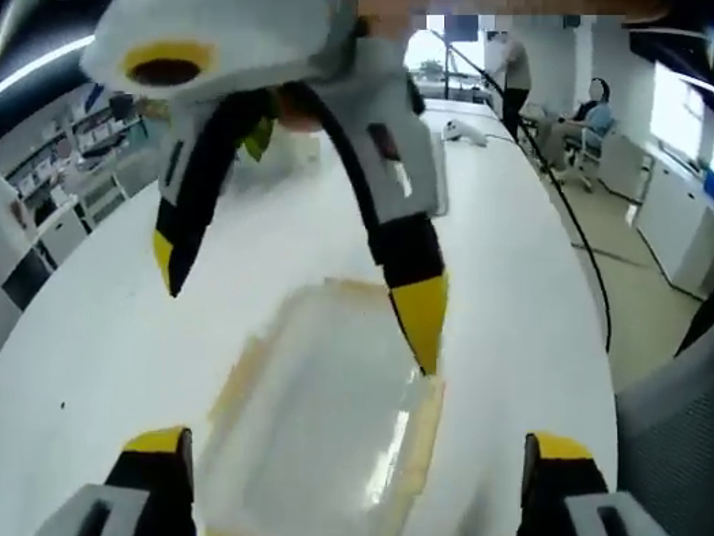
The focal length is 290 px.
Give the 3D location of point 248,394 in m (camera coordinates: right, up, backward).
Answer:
(-0.092, -0.103, -0.212)

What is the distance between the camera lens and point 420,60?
3425mm

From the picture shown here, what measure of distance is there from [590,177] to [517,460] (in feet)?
13.20

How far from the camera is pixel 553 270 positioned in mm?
293

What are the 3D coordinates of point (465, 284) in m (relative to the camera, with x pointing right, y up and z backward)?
(0.114, -0.015, -0.288)

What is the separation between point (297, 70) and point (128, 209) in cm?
92.1

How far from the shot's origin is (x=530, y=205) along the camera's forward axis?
415 millimetres

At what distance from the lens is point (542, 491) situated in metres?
0.05

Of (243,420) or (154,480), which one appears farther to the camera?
(243,420)

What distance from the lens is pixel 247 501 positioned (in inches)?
5.60

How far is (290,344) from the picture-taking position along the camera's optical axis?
0.25 metres

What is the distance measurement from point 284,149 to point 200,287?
12.93 inches

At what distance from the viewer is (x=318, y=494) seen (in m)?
0.15

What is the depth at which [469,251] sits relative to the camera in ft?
1.08

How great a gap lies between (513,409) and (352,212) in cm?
33.2

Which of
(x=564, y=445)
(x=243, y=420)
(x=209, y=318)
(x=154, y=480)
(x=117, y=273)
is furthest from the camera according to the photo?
(x=117, y=273)

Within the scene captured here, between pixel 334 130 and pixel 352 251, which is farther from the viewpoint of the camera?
pixel 352 251
